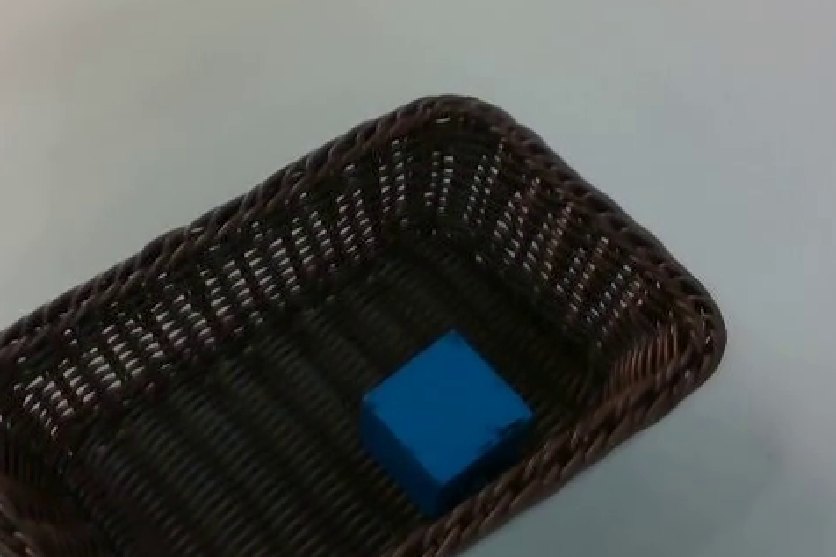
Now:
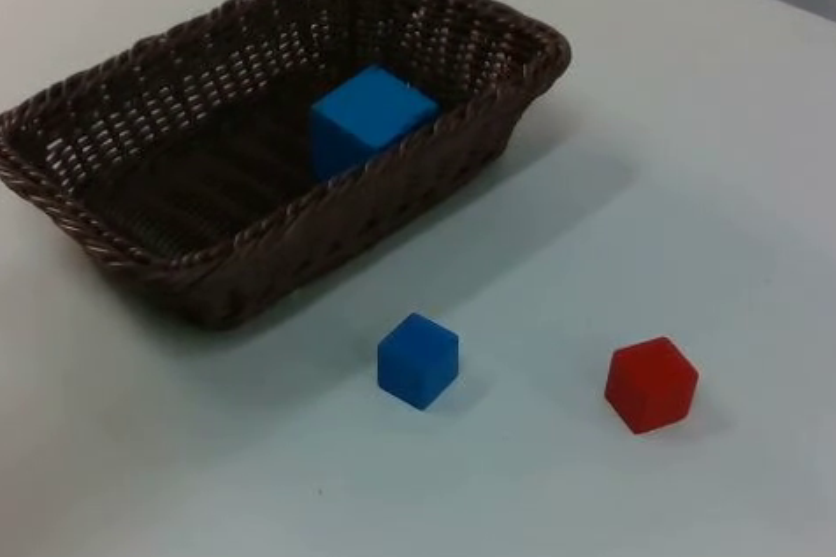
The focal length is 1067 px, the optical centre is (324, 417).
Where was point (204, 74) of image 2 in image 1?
[234, 273]
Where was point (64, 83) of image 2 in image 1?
[47, 307]
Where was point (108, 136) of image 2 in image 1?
[103, 361]
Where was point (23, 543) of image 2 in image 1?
out of view
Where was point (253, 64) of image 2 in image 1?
[301, 249]
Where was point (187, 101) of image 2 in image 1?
[209, 306]
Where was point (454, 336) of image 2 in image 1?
out of view
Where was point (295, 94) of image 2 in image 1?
[354, 272]
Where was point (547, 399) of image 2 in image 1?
out of view
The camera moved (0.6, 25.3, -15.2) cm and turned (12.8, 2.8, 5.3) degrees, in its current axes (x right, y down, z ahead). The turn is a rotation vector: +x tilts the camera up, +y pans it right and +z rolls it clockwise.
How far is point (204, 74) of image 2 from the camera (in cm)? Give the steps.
Same point in image 1: (234, 273)
Lens distortion: small
With the camera's turn undone = (234, 273) rotated by (-12.8, -2.8, -5.3) degrees = (180, 523)
Parallax in y = 523 - 74 = 449 px
Pixels from centre = 523 - 417 = 106 px
Depth = (focal length * move down - pixels from centre * move ahead) / parallax = (1067 * 25.3 - 106 * (-15.2)) / 449 = (26995.1 - (-1611.2)) / 449 = 28606.3 / 449 = 63.7 cm
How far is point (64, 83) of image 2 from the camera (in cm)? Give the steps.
Same point in image 1: (47, 307)
Lens distortion: small
With the camera's turn undone = (47, 307) rotated by (-12.8, -2.8, -5.3) degrees = (-9, 575)
Parallax in y = 575 - 83 = 492 px
Pixels from centre = 575 - 417 = 158 px
Depth = (focal length * move down - pixels from centre * move ahead) / parallax = (1067 * 25.3 - 158 * (-15.2)) / 492 = (26995.1 - (-2401.6)) / 492 = 29396.7 / 492 = 59.7 cm
